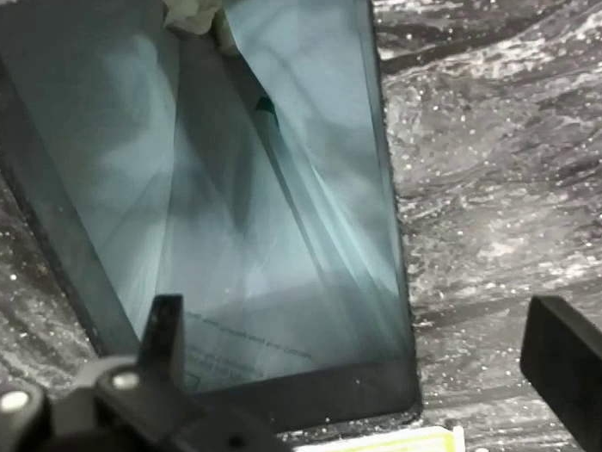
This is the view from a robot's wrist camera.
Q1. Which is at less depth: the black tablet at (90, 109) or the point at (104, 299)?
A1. the black tablet at (90, 109)

